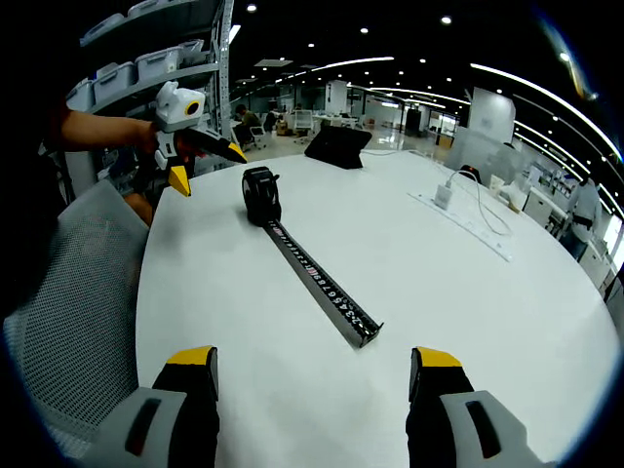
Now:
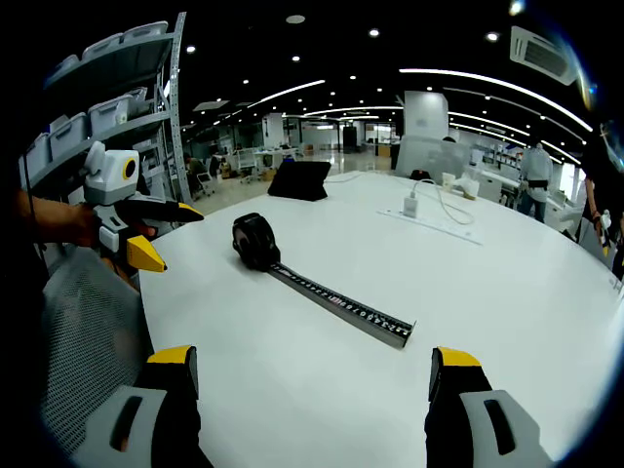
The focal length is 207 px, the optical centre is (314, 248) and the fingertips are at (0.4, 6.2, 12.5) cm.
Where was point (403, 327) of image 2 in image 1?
[367, 324]
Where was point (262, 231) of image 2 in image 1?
[264, 185]
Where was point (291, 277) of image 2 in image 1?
[281, 236]
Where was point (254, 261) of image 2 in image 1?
[253, 214]
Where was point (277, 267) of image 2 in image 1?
[273, 224]
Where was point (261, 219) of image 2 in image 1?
[268, 174]
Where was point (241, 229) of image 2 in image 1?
[247, 180]
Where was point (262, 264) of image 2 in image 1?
[260, 219]
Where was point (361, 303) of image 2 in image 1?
[335, 282]
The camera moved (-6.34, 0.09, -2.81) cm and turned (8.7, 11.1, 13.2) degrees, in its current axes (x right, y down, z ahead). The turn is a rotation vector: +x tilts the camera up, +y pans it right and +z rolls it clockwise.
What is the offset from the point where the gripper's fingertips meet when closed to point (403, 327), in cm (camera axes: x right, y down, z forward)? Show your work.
Same point in image 1: (367, 324)
Lens distortion: too large to triangulate
Depth by eye ≈ 19.9 cm
Right of the camera ≈ 9.6 cm
Down from the camera ≈ 8.6 cm
Offset = (right, down, depth) - fingertips = (9.6, 8.6, 19.9) - (0.4, 6.2, 12.5) = (9.2, 2.4, 7.4) cm
Between the fingers? no
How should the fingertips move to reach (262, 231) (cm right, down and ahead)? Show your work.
Same point in image 1: (264, 185)
Lens distortion: small
Corrected for the turn = (264, 185) rotated by (-8.7, -11.1, -13.2) degrees = (211, 233)
Shift in x = 211 - 262 = -51 px
Pixels from centre = 211 - 314 = -103 px
Depth = (focal length * move right - pixels from centre * move ahead) / shift = (207 * (-6.34) - (-103) * (-2.81)) / (-51) = (-1312.38 - 289.43) / (-51) = -1601.81 / (-51) = 31.4 cm
Right of the camera ≈ -8.1 cm
Down from the camera ≈ -2.7 cm
Offset = (right, down, depth) - fingertips = (-8.1, -2.7, 31.4) - (0.4, 6.2, 12.5) = (-8.5, -8.9, 18.9) cm
Between the fingers? no
